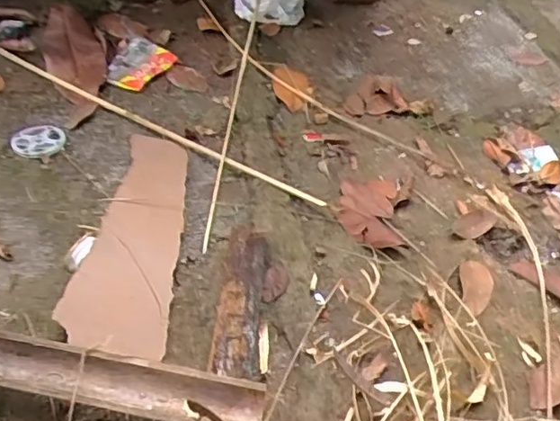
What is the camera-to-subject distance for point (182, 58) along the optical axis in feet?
4.139

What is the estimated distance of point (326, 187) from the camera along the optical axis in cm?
104.5

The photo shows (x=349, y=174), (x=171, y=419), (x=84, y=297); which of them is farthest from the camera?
(x=349, y=174)

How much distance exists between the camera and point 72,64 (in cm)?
119.9

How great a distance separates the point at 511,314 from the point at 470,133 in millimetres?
453

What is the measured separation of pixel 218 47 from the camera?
129.3cm

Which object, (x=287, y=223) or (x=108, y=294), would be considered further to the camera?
(x=287, y=223)

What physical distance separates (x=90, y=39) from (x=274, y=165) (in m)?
0.537

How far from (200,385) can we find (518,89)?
1.073 m

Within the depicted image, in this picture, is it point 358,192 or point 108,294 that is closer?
point 108,294

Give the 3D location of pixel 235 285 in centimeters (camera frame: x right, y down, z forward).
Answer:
(-6.4, 10.9, 82.7)

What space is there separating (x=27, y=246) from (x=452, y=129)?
0.862m

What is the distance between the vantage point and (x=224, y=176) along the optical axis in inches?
41.38

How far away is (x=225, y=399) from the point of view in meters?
0.691

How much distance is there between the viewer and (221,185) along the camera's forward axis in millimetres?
1046

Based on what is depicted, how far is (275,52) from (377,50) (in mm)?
285

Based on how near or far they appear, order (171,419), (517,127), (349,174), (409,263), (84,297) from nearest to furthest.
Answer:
(171,419), (84,297), (409,263), (349,174), (517,127)

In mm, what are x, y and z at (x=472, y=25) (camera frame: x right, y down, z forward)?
(534, -512, 1570)

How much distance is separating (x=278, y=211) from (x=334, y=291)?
191 mm

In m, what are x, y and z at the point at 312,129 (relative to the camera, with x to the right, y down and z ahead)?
(0.065, -0.164, 1.144)

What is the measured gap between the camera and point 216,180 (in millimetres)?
1050

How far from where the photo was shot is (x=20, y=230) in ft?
3.036
